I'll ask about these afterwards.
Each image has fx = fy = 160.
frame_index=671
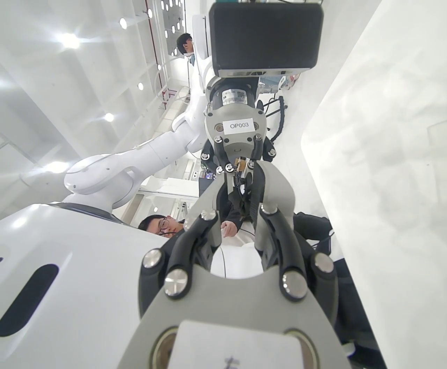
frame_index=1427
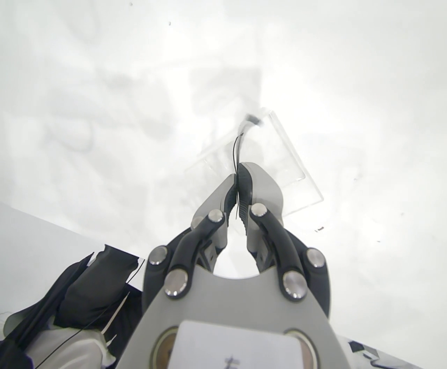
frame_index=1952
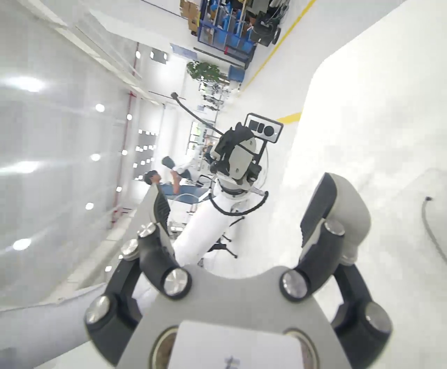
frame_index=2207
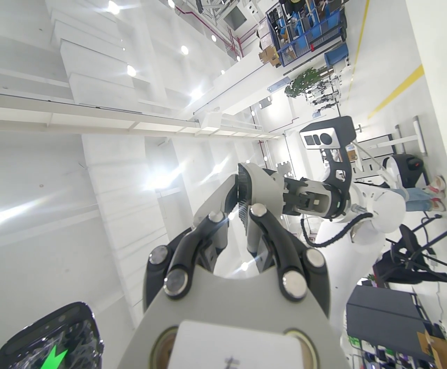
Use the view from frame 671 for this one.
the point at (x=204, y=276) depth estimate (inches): 2.4
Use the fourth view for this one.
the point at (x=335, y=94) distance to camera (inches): 226.6
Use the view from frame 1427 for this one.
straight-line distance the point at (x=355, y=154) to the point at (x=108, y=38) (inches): 10.3
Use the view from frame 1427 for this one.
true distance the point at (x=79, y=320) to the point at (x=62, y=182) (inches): 28.1
